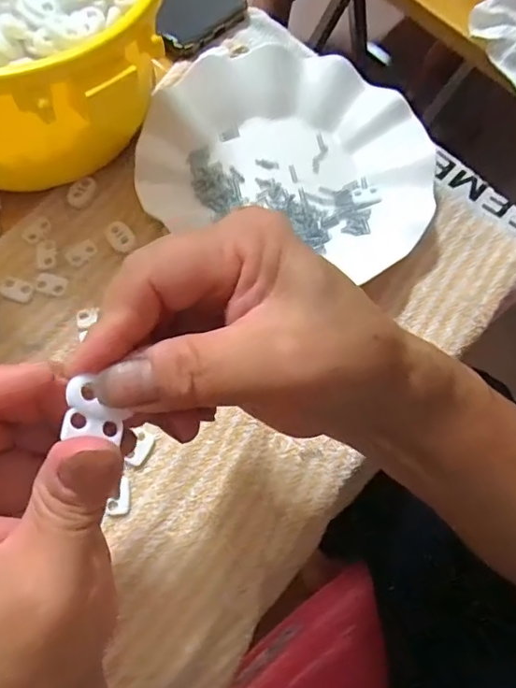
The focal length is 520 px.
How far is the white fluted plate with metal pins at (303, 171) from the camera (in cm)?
33.5
